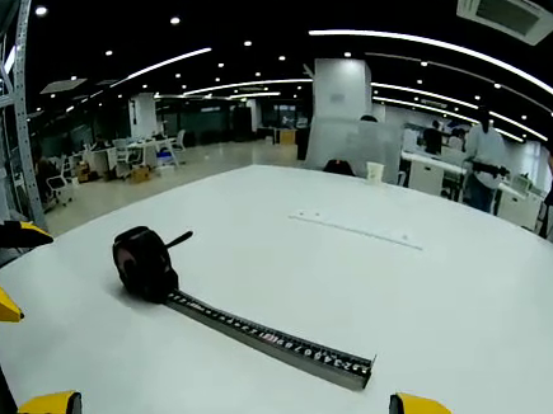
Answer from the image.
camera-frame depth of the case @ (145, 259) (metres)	0.28
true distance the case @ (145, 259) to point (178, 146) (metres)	5.27
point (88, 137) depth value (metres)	4.75
